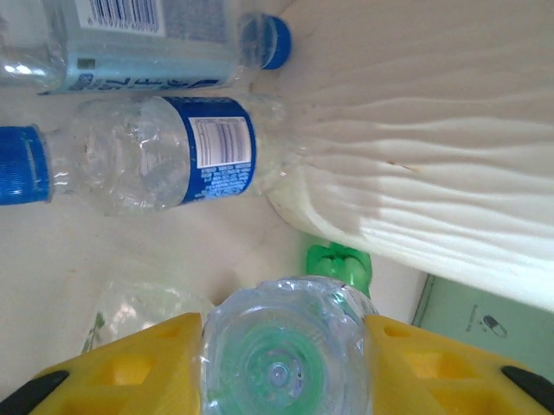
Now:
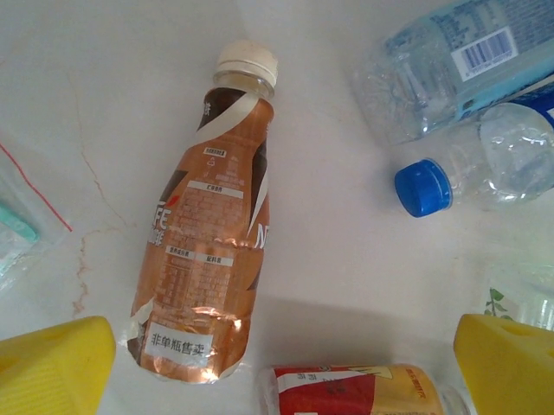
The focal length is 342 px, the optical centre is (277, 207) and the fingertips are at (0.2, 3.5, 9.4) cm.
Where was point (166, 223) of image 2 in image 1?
out of view
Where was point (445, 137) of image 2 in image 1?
[75, 108]
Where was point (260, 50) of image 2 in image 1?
out of view
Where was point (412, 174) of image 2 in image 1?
out of view
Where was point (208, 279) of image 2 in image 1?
out of view
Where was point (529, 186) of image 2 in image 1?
[152, 194]
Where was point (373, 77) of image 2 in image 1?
out of view
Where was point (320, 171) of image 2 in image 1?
out of view
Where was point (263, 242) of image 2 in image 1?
out of view
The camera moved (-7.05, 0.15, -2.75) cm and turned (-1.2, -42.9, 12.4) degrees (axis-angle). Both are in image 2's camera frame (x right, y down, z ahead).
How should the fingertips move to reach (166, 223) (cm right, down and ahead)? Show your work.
In image 1: out of view, so can't triangulate
Depth by eye ≈ 15.1 cm
Right of the camera = (x - centre x) × depth / focal length = (166 - 277) × 15.1 / 342 = -4.9 cm
Down from the camera = (y - centre y) × depth / focal length = (223 - 207) × 15.1 / 342 = 0.7 cm
From the fingertips = (right, down, depth) - fingertips = (-4.9, 0.7, 15.1) - (0.2, 3.5, 9.4) = (-5.1, -2.8, 5.7) cm
Between the fingers? no
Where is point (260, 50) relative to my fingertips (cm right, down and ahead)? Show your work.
In image 1: out of view, so can't triangulate
Depth by eye ≈ 17.9 cm
Right of the camera = (x - centre x) × depth / focal length = (260 - 277) × 17.9 / 342 = -0.9 cm
Down from the camera = (y - centre y) × depth / focal length = (50 - 207) × 17.9 / 342 = -8.2 cm
From the fingertips = (right, down, depth) - fingertips = (-0.9, -8.2, 17.9) - (0.2, 3.5, 9.4) = (-1.1, -11.7, 8.5) cm
Between the fingers? no
